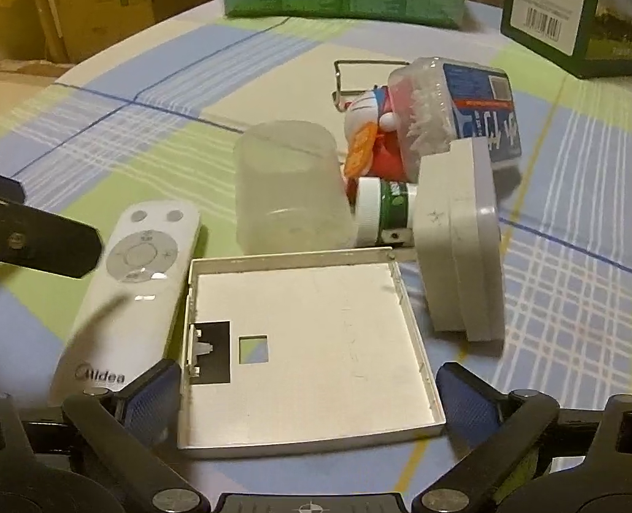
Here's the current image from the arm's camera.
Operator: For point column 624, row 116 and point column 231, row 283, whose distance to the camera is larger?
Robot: Probably point column 624, row 116.
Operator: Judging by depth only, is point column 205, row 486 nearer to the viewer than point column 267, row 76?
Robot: Yep.
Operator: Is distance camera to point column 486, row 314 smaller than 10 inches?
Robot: Yep.
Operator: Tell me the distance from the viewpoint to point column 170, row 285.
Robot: I'd estimate 6.9 inches.
